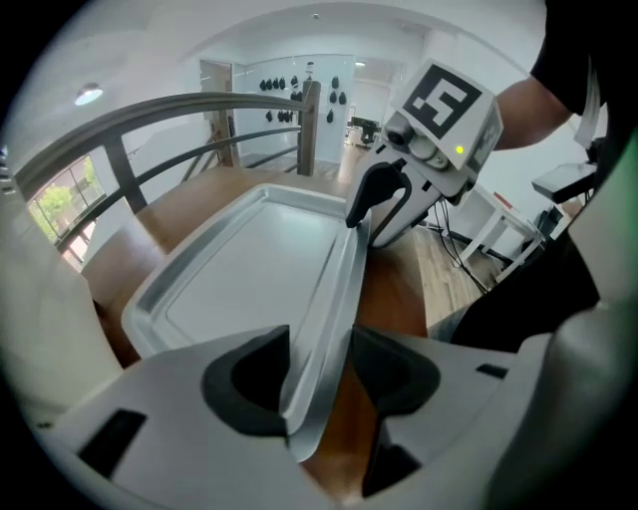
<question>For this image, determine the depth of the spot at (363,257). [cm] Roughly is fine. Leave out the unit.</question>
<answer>16</answer>
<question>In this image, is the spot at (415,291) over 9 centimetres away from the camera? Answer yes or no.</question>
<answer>yes</answer>
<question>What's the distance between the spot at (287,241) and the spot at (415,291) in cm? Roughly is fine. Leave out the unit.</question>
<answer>17</answer>
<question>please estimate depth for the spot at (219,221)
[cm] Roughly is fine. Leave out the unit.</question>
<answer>19</answer>
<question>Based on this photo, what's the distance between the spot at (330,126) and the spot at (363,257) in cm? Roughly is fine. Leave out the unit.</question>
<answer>375</answer>
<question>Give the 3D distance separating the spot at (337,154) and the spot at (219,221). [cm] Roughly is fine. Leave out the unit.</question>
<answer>367</answer>
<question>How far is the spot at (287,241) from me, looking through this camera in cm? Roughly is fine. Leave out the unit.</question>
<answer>20</answer>
